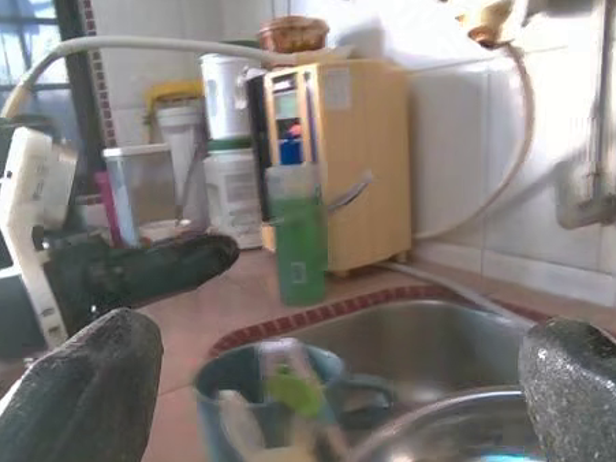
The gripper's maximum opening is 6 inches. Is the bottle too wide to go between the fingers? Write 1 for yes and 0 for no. 0
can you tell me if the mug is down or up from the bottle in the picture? down
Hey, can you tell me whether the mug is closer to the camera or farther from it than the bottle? closer
